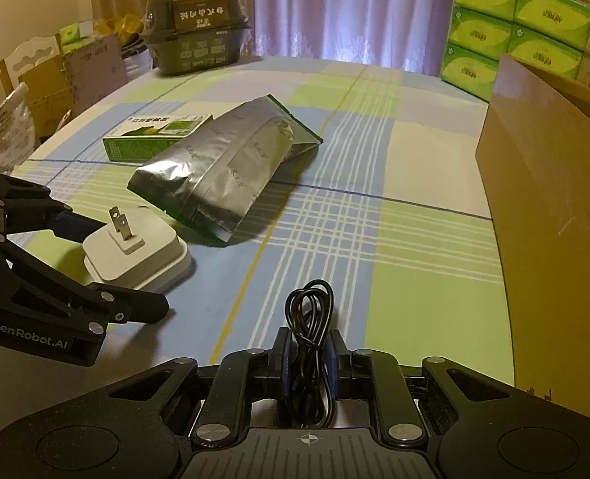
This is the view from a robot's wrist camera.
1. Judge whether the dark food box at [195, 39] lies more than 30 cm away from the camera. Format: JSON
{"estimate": true}
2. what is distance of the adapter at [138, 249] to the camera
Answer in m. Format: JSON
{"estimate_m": 0.181}
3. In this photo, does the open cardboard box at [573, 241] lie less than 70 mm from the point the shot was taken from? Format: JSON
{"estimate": false}
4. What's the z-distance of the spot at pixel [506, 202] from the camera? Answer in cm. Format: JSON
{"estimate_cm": 21.5}
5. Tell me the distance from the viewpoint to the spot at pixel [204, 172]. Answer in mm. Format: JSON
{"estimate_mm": 217}
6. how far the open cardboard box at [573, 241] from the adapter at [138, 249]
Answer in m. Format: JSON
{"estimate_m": 0.233}
